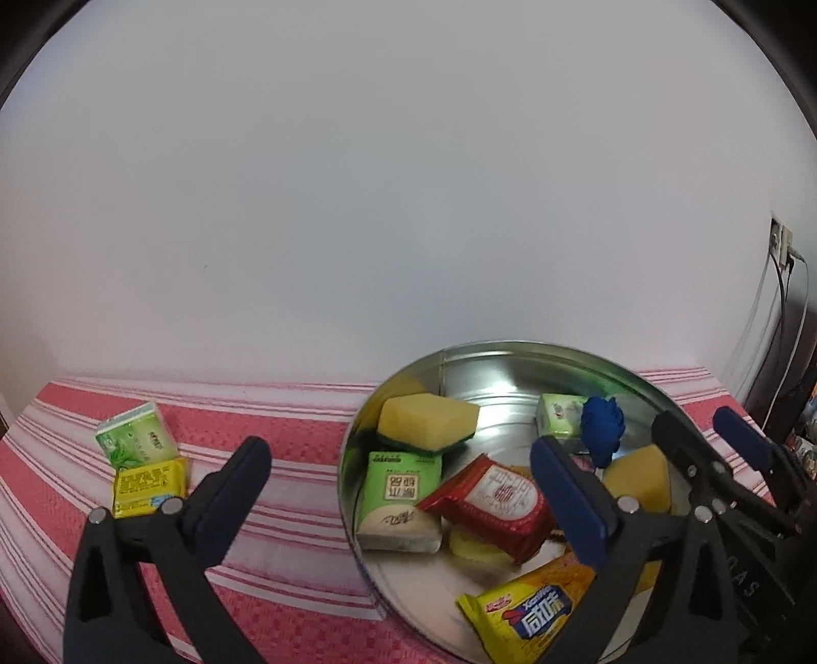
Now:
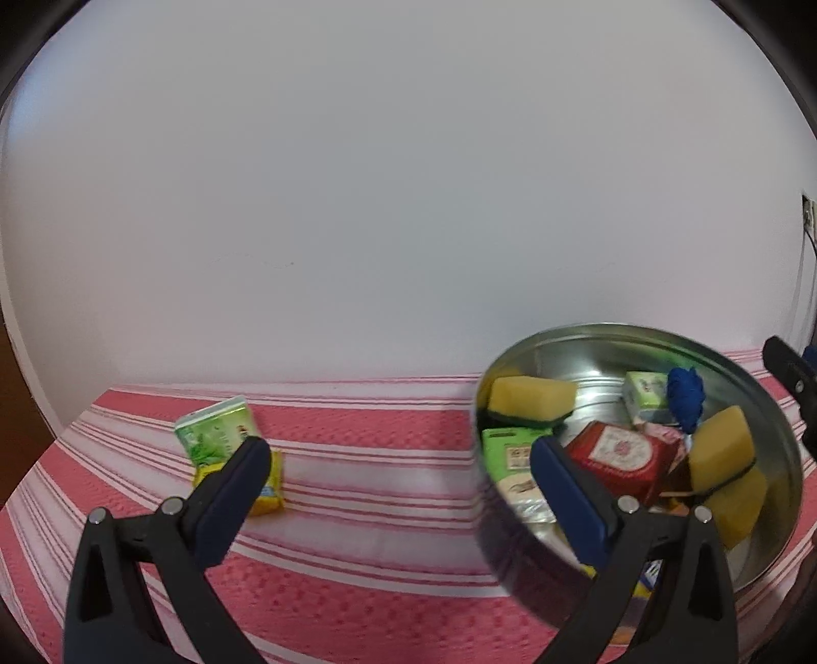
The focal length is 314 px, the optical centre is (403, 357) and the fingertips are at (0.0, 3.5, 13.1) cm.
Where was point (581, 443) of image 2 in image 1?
[461, 482]
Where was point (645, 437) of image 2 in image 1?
[531, 484]
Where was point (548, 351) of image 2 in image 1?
[455, 367]
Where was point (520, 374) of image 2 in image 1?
[419, 391]
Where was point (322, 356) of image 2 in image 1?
[234, 360]
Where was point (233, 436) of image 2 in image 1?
[146, 442]
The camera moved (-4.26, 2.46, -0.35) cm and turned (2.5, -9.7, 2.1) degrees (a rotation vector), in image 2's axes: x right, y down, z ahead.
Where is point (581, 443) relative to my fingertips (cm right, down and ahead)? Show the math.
In image 1: (461, 482)
Lens distortion: too large to triangulate
Depth by eye ≈ 15.5 cm
Right of the camera ≈ 10.3 cm
Down from the camera ≈ 5.0 cm
From the fingertips = (right, down, depth) - fingertips = (10.3, 5.0, 15.5) - (0.0, 3.5, 13.1) = (10.3, 1.5, 2.4) cm
If I closed now, would that point be between the fingertips? no
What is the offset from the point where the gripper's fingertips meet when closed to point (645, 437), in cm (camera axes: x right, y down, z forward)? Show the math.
In image 1: (531, 484)
Lens distortion: too large to triangulate
Depth by eye ≈ 13.6 cm
Right of the camera ≈ 13.9 cm
Down from the camera ≈ 4.6 cm
From the fingertips = (right, down, depth) - fingertips = (13.9, 4.6, 13.6) - (0.0, 3.5, 13.1) = (13.9, 1.1, 0.5) cm
If I closed now, would that point be between the fingertips? no
